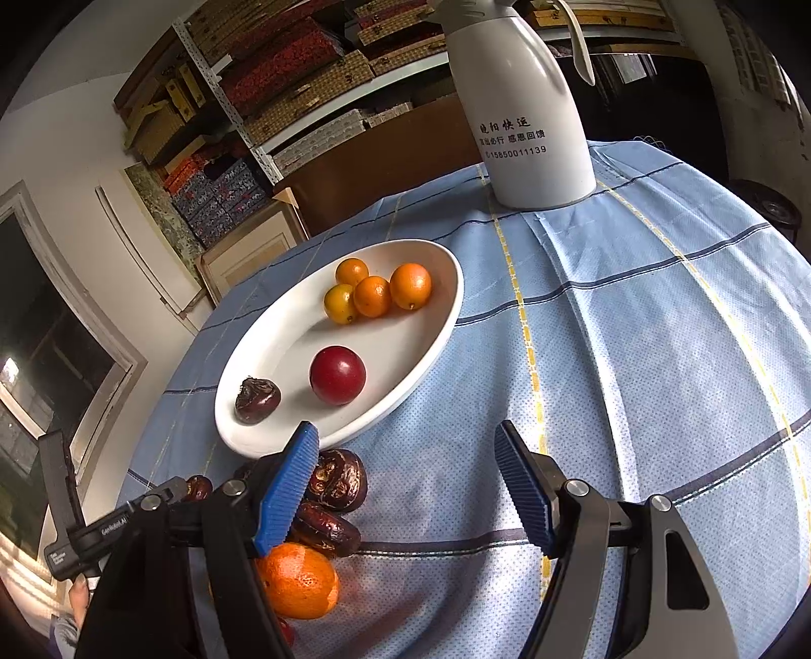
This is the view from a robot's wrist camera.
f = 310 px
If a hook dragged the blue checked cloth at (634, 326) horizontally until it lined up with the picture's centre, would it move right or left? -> left
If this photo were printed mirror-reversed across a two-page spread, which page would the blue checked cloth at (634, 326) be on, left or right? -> left
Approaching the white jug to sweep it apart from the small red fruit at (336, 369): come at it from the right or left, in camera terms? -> left
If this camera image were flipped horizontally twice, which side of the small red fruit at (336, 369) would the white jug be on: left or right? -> right
